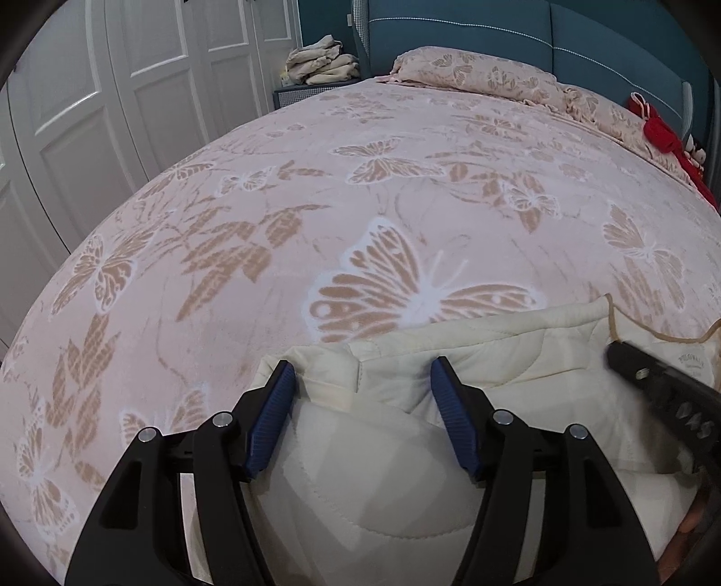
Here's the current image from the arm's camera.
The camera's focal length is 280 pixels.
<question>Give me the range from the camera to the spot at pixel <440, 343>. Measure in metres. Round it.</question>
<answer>It's about 0.13 metres away.</answer>
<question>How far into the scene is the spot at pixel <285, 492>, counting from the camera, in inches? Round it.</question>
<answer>Estimated at 3 inches.</answer>
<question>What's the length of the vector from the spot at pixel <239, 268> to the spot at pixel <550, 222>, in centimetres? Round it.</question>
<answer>25 centimetres</answer>
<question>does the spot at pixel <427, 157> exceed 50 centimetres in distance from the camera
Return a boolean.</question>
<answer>false</answer>
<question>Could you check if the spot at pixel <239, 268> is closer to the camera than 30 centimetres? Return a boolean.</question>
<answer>true</answer>
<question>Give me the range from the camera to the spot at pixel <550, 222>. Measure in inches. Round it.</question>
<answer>8 inches.</answer>
